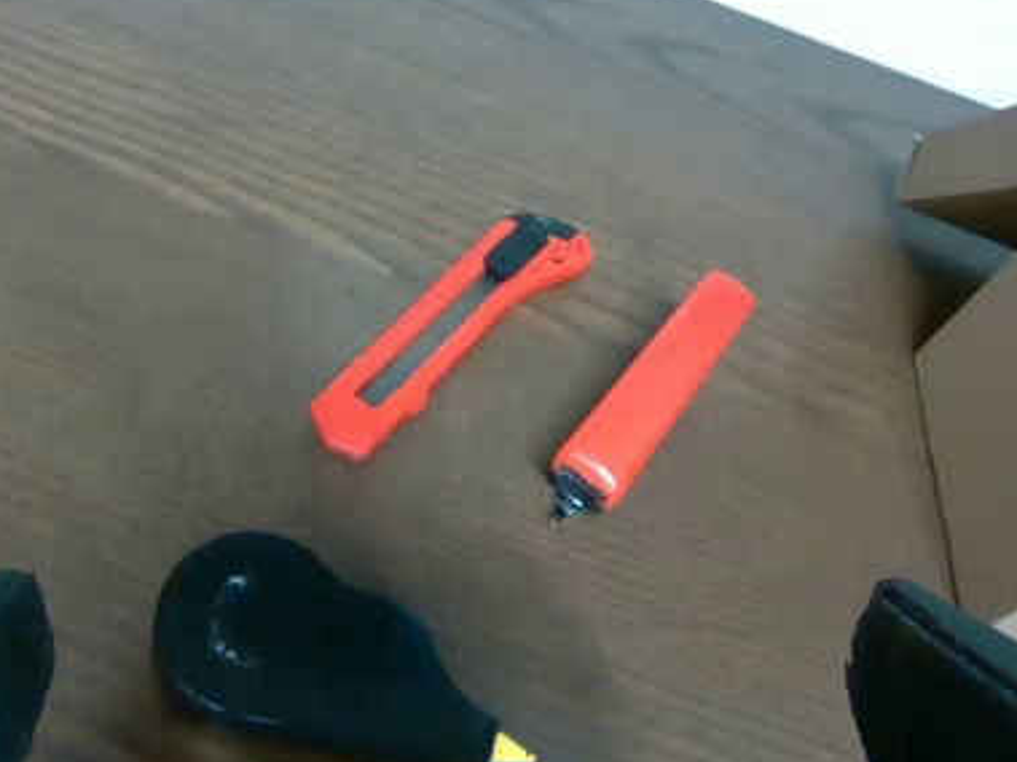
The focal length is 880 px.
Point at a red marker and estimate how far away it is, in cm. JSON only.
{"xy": [610, 446], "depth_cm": 25.6}
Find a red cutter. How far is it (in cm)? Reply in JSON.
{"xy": [532, 250], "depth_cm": 32.6}
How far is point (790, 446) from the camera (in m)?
0.32
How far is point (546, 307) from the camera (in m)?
0.33
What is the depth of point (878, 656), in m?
0.09
